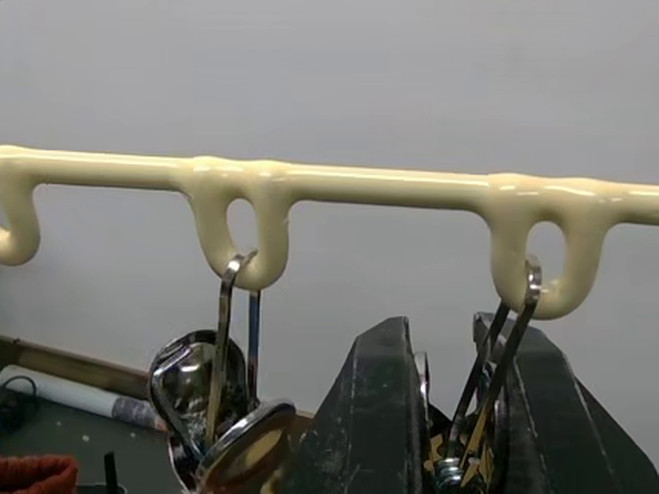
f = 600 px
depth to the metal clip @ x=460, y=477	3 in.
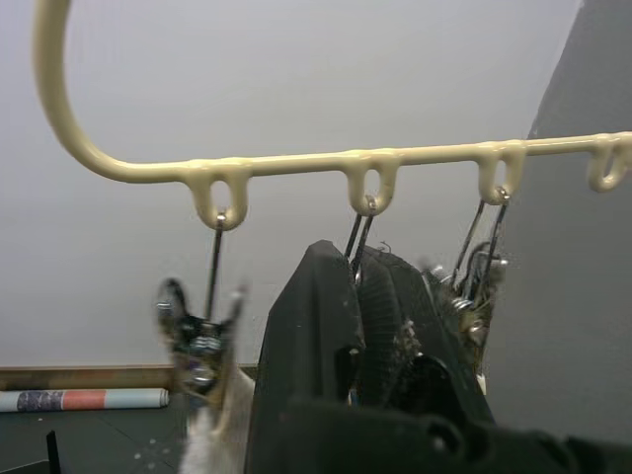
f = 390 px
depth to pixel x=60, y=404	30 in.
